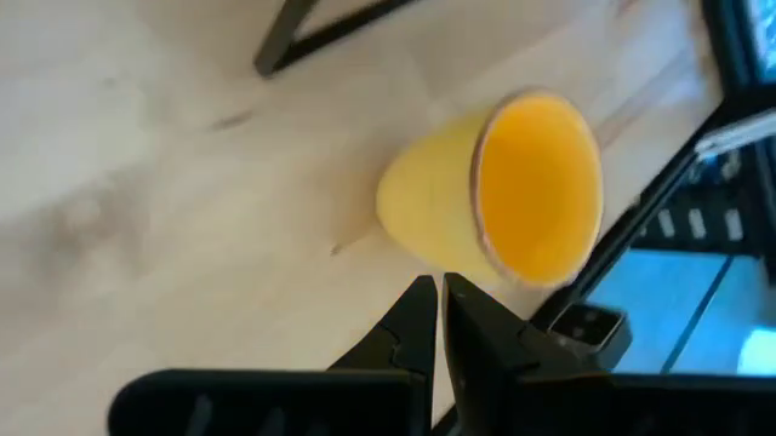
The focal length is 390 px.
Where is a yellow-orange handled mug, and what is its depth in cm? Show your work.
Location: (524, 187)
Edge pixels: (378, 188), (602, 188)
Apparent span = 602 - 378 = 224 px
Real span ≈ 12.1 cm
Depth = focal length × real span / apparent span = 390 × 12.1 / 224 = 21.1 cm
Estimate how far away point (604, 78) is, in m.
0.38
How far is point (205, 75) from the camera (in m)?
0.20
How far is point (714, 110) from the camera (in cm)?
50.2
